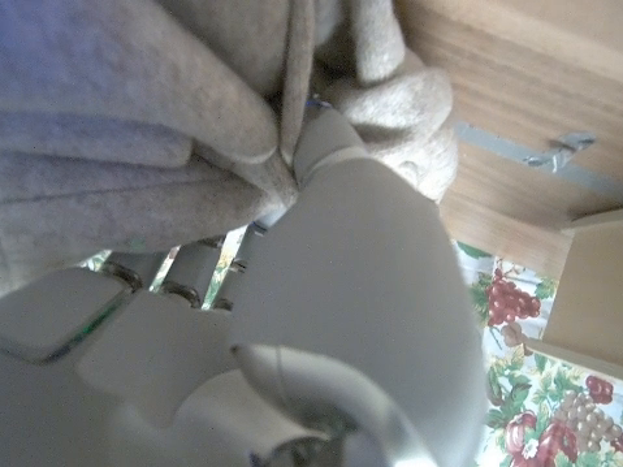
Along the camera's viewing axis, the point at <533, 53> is 14.1 cm out.
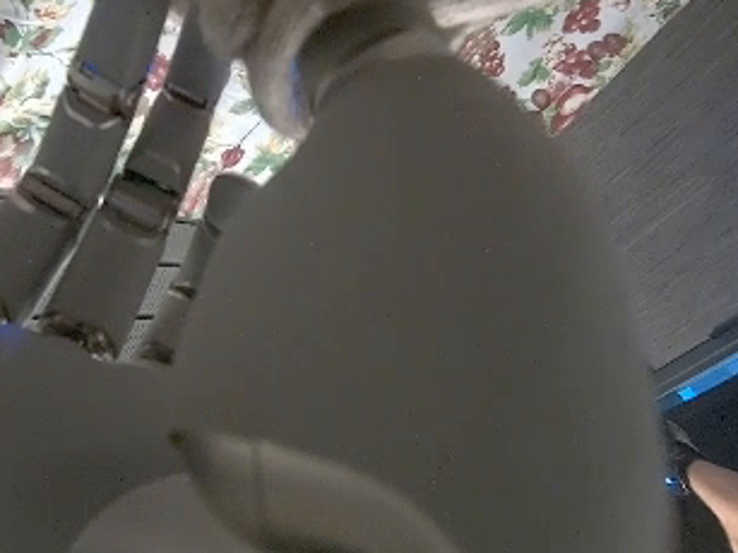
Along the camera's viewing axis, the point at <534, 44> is 84.8 cm out.
